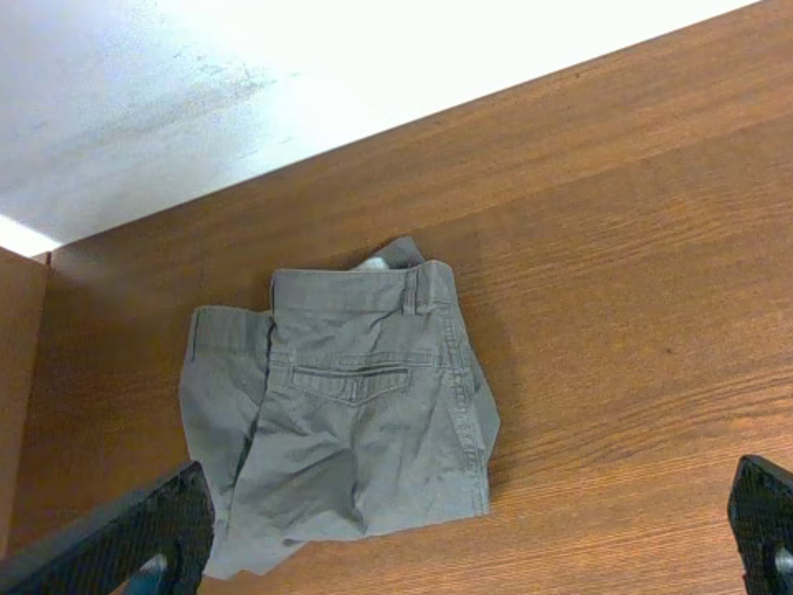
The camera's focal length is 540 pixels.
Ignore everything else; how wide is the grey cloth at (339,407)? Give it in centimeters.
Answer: 26.5 cm
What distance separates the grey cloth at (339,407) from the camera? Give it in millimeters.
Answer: 488 mm
